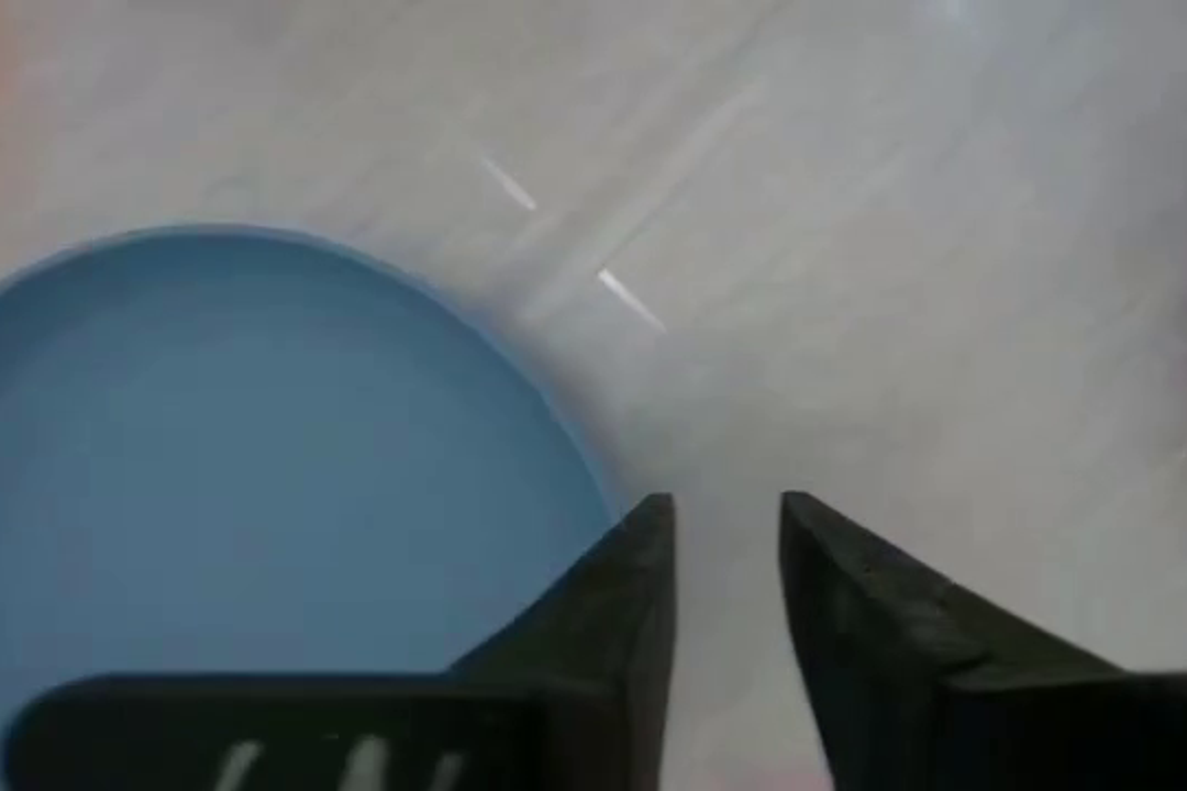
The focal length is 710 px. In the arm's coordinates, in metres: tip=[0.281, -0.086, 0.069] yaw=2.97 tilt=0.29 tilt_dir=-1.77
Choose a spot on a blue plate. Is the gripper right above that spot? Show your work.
Blue plate: pixel (275, 486)
Where the gripper would land: (699, 461)
Offset right in the image ≈ -0.109 m
Offset up in the image ≈ -0.006 m
Image right, in the arm's axes = (cos(yaw), sin(yaw)) = (cos(2.97), sin(2.97)) = (-0.985, 0.171)
Image up, in the arm's axes = (-sin(yaw), cos(yaw)) = (-0.171, -0.985)
Move = offset right × image right + offset up × image up = -0.109 × (-0.985, 0.171) + (-0.006) × (-0.171, -0.985) = (0.108, -0.013) m
Target = tip + move = (0.281, -0.086) + (0.108, -0.013) = (0.389, -0.099) m
Length of the move = √(0.108² + (-0.013)²) = 0.109 m
Lined up (within 0.02 m)? 0.109 ≥ 0.02, so no
